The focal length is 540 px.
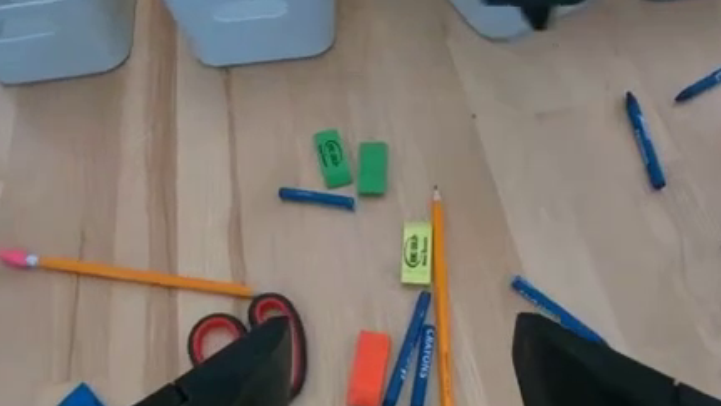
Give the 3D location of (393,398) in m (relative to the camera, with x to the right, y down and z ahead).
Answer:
(0.019, 0.118, 0.318)

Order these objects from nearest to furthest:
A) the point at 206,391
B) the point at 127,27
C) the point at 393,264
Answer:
the point at 206,391
the point at 393,264
the point at 127,27

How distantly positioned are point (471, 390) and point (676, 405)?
273 millimetres

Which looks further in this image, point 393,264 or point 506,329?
point 393,264

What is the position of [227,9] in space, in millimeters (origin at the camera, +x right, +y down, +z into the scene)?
(-100, -145, 416)

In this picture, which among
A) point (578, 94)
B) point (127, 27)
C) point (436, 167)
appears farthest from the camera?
point (127, 27)

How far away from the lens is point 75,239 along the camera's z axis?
0.391 m

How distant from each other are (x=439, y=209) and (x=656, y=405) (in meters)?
0.320

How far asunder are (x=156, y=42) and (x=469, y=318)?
14.49 inches

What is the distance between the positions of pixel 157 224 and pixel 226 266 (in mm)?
65

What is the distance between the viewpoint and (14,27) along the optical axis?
0.420 meters

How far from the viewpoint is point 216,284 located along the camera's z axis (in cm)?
36.0

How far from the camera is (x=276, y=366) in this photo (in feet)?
0.284

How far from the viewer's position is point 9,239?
1.290 ft

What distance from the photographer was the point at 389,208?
39.3cm

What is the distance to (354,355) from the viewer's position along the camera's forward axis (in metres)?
0.337

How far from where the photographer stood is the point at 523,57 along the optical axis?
464 mm

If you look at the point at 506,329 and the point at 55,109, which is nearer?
the point at 506,329

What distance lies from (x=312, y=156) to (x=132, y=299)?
0.549 feet

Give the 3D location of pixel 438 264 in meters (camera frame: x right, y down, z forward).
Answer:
(0.052, 0.042, 0.363)

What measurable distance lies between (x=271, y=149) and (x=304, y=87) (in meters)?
0.067

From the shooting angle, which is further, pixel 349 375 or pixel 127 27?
pixel 127 27

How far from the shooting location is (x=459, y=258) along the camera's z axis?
370 millimetres
